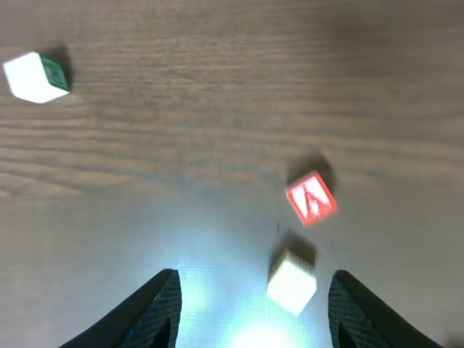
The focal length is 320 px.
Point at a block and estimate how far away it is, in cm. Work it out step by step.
Position in the image: (35, 73)
Edge pixels: (26, 53), (45, 101)
Size in pixels = √((45 - 26)² + (101 - 53)²) = 52 px
Real size ≈ 4.2 cm
Depth = focal length × real size / size in pixels = 320 × 4.2 / 52 = 25.8 cm
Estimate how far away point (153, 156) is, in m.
0.284
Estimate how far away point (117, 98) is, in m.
0.285
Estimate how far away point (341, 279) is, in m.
0.082
